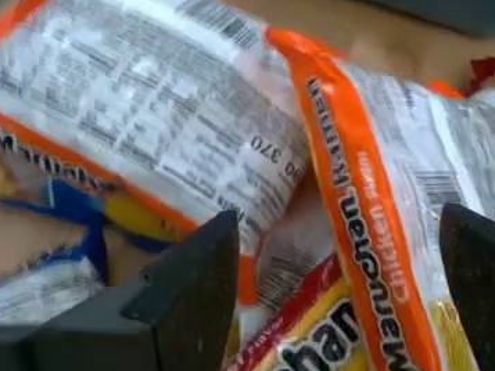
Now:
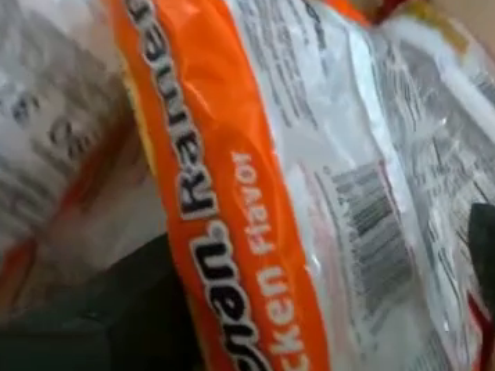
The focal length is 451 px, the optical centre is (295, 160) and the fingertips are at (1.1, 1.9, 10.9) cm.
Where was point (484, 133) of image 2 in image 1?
out of view
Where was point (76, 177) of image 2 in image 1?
[294, 193]
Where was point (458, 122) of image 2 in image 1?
out of view
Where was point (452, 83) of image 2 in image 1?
out of view
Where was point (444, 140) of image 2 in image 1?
out of view
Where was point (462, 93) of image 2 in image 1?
out of view
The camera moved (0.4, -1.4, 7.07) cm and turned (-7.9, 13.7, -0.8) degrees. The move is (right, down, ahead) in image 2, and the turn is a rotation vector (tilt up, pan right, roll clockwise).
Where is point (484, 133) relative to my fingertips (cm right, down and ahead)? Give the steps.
Same point in image 1: out of view, so can't triangulate
Depth ~ 17.7 cm
Right of the camera = (x - centre x) * depth / focal length = (484 - 295) * 17.7 / 451 = 7.4 cm
Down from the camera = (y - centre y) * depth / focal length = (133 - 160) * 17.7 / 451 = -1.1 cm
From the fingertips = (right, down, depth) - fingertips = (7.4, -1.1, 17.7) - (1.1, 1.9, 10.9) = (6.3, -3.0, 6.8) cm
Between the fingers? no
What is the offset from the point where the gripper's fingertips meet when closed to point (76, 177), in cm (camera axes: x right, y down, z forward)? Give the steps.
Same point in image 1: (294, 193)
Lens distortion: small
Corrected for the turn = (294, 193) rotated by (7.9, -13.7, 0.8) degrees = (184, 130)
Parallax in x = 184 - 76 = 108 px
Pixels from centre = 184 - 295 = -111 px
Depth = (focal length * move right - pixels from centre * move ahead) / parallax = (451 * 0.4 - (-111) * 7.07) / 108 = (180.4 - (-784.77)) / 108 = 965.17 / 108 = 8.9 cm
Right of the camera = (x - centre x) * depth / focal length = (76 - 295) * 8.9 / 451 = -4.3 cm
Down from the camera = (y - centre y) * depth / focal length = (177 - 160) * 8.9 / 451 = 0.3 cm
From the fingertips = (right, down, depth) - fingertips = (-4.3, 0.3, 8.9) - (1.1, 1.9, 10.9) = (-5.4, -1.6, -2.0) cm
Between the fingers? no
